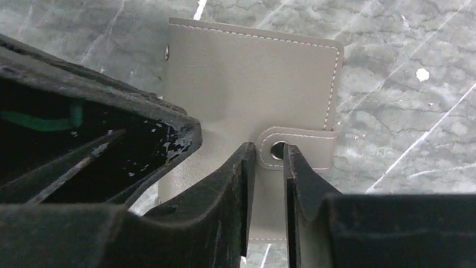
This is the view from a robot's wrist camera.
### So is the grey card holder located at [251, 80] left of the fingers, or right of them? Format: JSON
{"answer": "left"}

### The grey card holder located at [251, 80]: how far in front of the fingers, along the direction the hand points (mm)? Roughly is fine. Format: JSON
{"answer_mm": 38}

